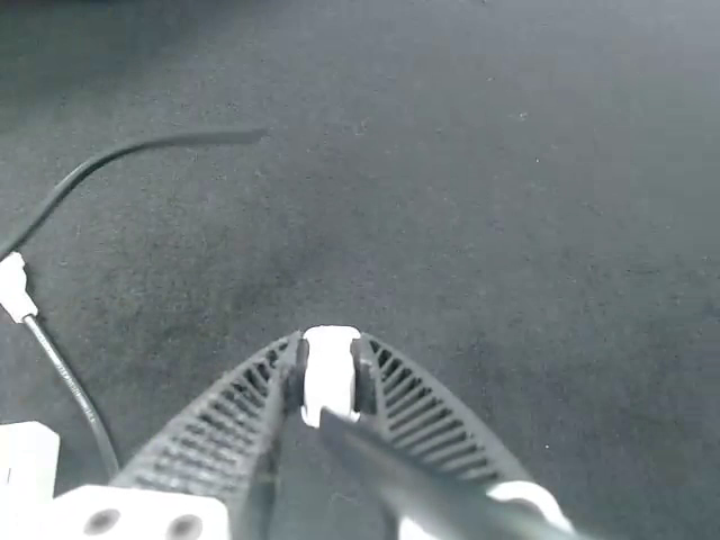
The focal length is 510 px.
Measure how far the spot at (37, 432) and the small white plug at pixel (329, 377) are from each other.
about 13 centimetres
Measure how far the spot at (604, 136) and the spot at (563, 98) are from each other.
about 3 centimetres
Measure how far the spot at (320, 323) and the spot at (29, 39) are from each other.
about 28 centimetres
